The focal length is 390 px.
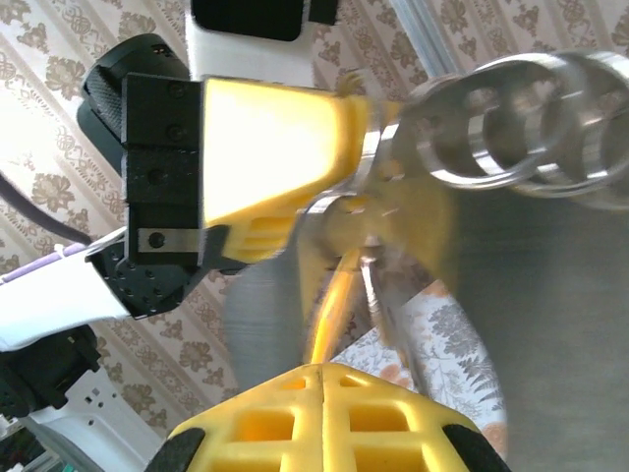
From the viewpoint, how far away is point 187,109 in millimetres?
134

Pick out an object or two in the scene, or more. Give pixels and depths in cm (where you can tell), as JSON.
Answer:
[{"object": "plate", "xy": [454, 346], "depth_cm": 61.5}, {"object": "key", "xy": [332, 310]}]

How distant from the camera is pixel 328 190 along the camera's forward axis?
0.244 feet

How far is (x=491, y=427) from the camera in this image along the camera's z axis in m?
0.468

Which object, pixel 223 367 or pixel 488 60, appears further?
pixel 223 367

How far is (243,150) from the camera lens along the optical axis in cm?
8.0

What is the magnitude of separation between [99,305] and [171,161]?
18.9 cm

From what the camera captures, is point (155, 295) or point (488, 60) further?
point (488, 60)

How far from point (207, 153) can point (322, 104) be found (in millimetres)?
30

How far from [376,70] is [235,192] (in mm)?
772

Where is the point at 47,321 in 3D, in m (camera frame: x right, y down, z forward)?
(-0.219, 0.069, 0.309)

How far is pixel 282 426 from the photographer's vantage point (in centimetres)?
7.2

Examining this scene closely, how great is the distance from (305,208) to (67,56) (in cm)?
75.6

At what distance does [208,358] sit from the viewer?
789 millimetres

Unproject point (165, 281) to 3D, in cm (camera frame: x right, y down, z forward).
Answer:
(-9.3, 2.8, 23.6)

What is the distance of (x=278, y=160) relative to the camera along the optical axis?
76 millimetres

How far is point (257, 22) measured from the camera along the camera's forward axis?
0.455 ft

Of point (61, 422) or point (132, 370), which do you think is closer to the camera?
point (61, 422)
